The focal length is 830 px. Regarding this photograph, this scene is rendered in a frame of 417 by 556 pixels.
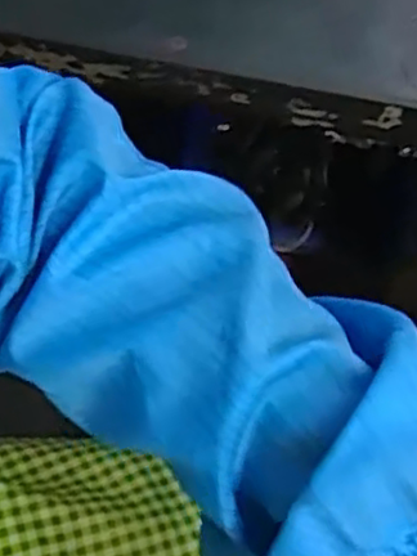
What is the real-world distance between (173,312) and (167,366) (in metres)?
0.018

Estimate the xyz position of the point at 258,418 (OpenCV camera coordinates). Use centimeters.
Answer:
(1.4, 4.1, 25.1)

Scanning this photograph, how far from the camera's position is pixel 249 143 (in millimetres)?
802

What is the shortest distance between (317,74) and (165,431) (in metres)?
0.234

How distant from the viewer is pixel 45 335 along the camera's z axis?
0.268 m

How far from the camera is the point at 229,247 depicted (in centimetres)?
26.7

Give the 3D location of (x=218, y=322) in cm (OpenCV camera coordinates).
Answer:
(0.3, 1.3, 25.0)

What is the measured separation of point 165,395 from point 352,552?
0.067 meters

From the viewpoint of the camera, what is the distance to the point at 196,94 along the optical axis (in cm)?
43.3

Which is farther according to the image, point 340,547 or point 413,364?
point 413,364

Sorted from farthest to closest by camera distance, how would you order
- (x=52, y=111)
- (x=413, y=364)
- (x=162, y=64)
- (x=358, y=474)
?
(x=162, y=64) → (x=52, y=111) → (x=413, y=364) → (x=358, y=474)

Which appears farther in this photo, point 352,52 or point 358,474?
point 352,52

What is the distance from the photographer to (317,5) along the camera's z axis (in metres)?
0.437

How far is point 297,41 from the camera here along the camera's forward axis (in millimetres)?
429

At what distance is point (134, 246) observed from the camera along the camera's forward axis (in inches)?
10.50

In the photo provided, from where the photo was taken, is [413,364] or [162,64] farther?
[162,64]

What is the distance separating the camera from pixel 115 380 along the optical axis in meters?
0.265

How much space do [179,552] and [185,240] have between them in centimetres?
28.5

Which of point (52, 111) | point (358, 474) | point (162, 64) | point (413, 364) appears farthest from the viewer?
point (162, 64)

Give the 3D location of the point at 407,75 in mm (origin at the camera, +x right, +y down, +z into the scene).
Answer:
(104, -105, 424)

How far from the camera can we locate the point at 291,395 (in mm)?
250

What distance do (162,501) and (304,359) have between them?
0.294 m

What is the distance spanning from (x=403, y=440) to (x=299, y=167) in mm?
585
